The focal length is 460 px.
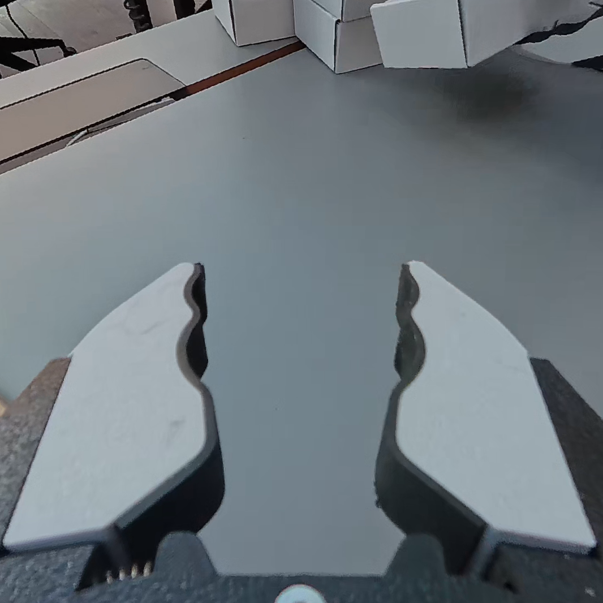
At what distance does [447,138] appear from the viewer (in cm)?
42.2

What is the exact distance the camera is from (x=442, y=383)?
0.08 m

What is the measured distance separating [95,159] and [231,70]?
0.651 ft

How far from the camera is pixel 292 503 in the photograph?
0.748 ft

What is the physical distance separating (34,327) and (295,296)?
172 mm

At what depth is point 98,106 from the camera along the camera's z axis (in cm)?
47.2

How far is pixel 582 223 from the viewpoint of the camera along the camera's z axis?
348 millimetres

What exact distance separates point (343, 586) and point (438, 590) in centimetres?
1.1

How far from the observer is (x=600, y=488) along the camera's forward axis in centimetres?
6.6

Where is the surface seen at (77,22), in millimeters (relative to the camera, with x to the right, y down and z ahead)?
(-1152, -1440, 2368)

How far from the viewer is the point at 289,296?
311 mm

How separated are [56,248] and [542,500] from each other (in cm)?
36.2

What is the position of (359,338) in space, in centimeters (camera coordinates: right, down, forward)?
(3.7, 2.3, 28.9)

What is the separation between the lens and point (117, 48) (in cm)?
55.4

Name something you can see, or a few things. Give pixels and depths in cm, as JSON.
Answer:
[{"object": "grey table", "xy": [348, 184], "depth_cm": 38.4}]
